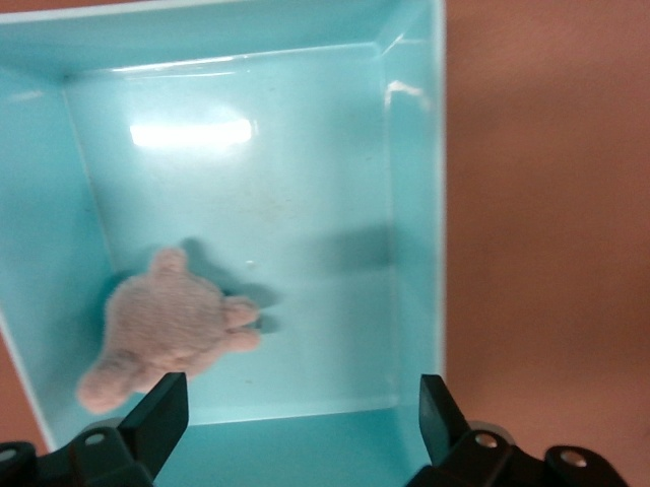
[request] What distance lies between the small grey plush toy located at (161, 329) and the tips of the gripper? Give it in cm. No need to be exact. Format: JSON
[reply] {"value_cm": 13}
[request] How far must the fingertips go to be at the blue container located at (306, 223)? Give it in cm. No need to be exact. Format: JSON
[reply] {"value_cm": 16}
